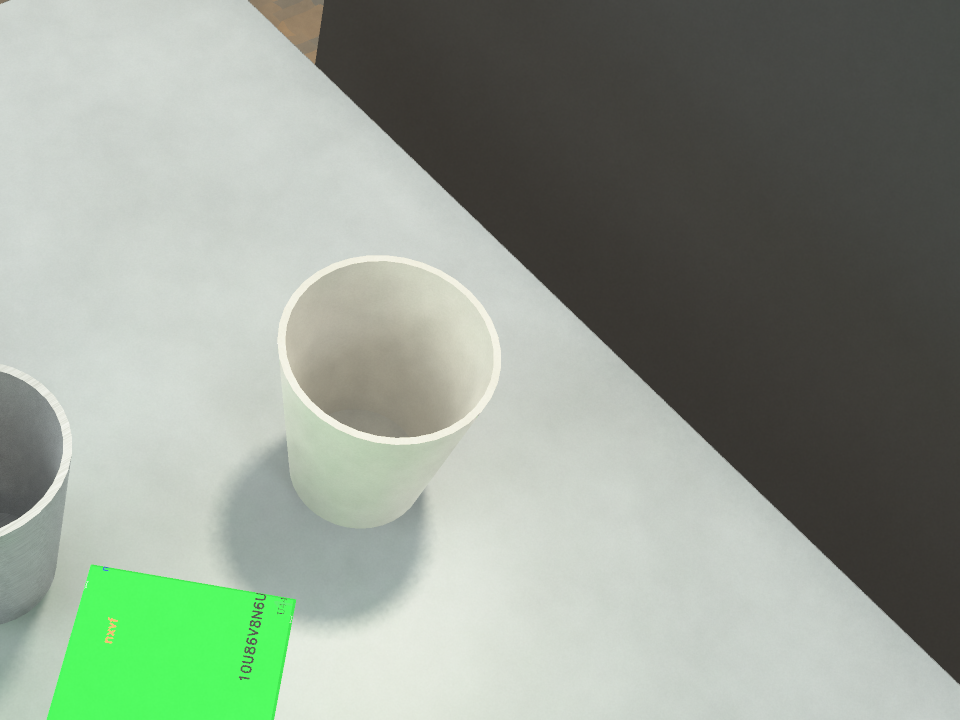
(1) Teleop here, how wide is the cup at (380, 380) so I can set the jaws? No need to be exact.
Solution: 8 centimeters.
